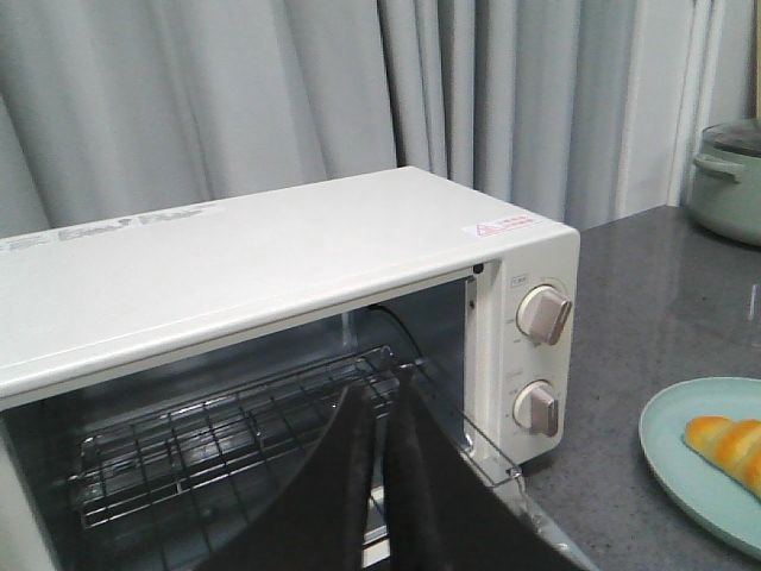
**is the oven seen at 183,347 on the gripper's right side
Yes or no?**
no

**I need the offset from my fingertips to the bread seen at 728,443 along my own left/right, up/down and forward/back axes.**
right 26.0 cm, down 20.6 cm, forward 26.1 cm

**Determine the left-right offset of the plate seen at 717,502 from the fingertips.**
right 23.8 cm

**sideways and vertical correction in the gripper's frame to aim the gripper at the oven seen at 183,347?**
left 8.9 cm, down 6.1 cm

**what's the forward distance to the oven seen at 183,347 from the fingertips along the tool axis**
14.5 cm

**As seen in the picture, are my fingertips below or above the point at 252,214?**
below

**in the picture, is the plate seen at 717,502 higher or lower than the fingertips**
lower

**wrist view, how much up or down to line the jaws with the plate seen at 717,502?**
down 23.0 cm

